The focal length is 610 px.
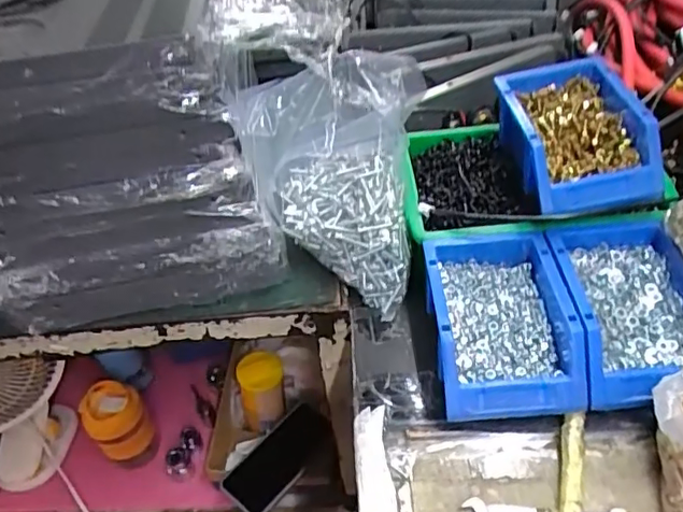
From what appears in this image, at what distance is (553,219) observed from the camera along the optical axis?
52.1 centimetres

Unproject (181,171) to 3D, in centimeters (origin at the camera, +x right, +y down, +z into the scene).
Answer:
(-12.9, -6.8, 49.1)

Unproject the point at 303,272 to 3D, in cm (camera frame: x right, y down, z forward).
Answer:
(-3.8, 1.7, 61.4)

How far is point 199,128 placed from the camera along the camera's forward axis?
0.47 metres

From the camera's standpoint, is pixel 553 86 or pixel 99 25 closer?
pixel 553 86

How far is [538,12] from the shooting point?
85.6cm

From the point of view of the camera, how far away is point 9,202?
1.611 feet

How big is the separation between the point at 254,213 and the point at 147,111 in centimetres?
12.4

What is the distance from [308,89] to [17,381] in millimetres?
570

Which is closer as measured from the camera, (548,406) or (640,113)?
(548,406)

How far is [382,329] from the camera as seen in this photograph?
22.75 inches

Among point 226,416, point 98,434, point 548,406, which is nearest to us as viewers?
point 548,406

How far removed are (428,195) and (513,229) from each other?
9.5 centimetres

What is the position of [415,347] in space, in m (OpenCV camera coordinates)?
(0.066, 0.082, 0.543)

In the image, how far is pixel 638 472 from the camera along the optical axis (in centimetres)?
44.8

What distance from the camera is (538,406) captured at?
0.46 meters

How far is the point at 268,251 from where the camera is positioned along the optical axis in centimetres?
55.8

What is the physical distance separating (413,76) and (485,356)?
366mm

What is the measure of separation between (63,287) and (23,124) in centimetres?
16.2

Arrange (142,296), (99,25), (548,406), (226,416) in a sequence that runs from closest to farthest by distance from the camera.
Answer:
(548,406)
(142,296)
(99,25)
(226,416)

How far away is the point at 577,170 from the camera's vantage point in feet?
1.76

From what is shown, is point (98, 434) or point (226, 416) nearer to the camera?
point (98, 434)

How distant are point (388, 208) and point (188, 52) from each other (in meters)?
0.22
